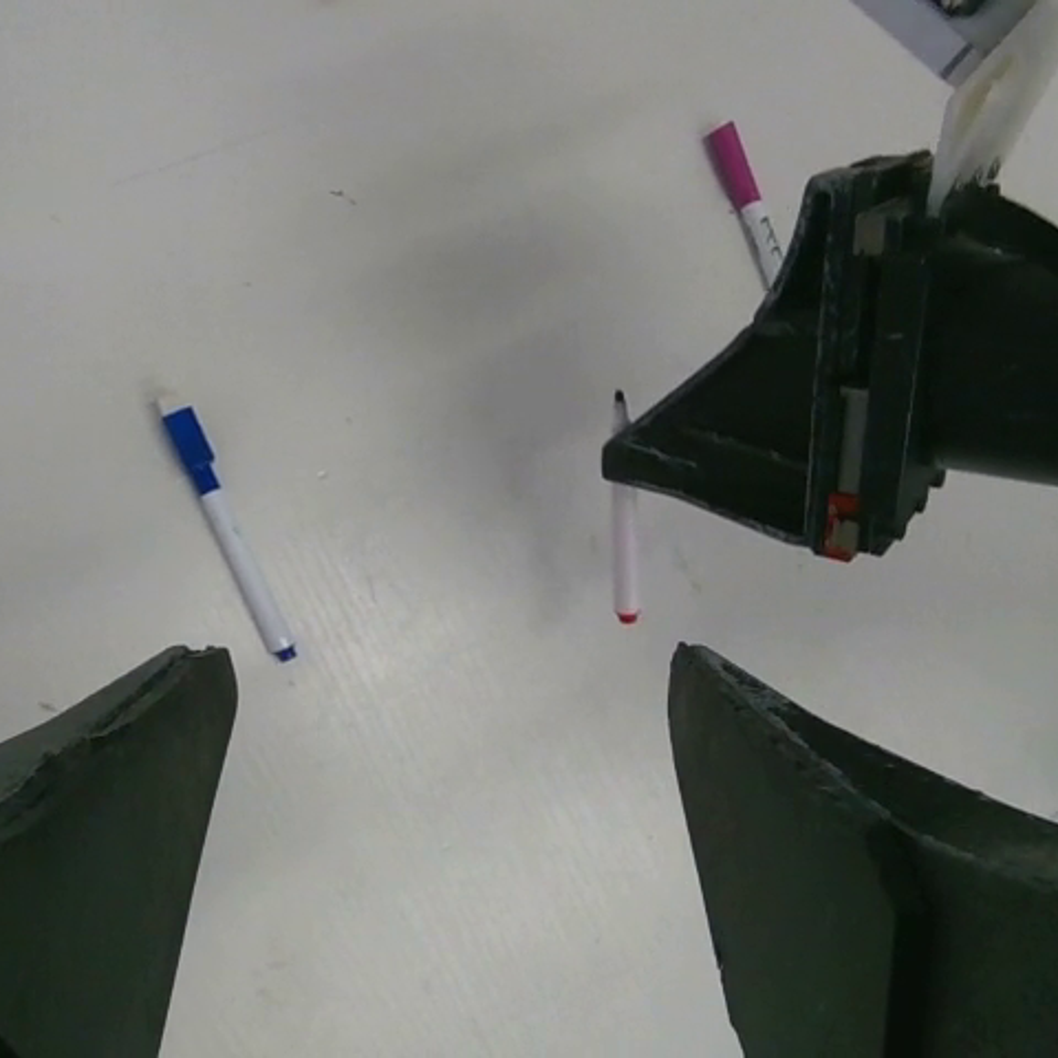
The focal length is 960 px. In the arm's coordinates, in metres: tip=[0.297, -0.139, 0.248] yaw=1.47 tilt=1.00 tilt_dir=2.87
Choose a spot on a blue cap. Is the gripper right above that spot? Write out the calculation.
Blue cap: at (184, 424)
Where the gripper would land: (300, 642)
Gap right in the image ~ -0.047 m
Gap up in the image ~ 0.082 m
Image right, in the arm's axes = (cos(yaw), sin(yaw)) = (cos(1.47), sin(1.47)) = (0.101, 0.995)
Image up, in the arm's axes = (-sin(yaw), cos(yaw)) = (-0.995, 0.101)
Move = gap right * image right + gap up * image up = -0.047 * (0.101, 0.995) + 0.082 * (-0.995, 0.101) = (-0.086, -0.038) m
Goal = tip + move = (0.297, -0.139) + (-0.086, -0.038) = (0.211, -0.177) m
Length of the move = sqrt((-0.086)**2 + (-0.038)**2) = 0.094 m
Lined up (within 0.02 m)? 0.094 >= 0.02, so no
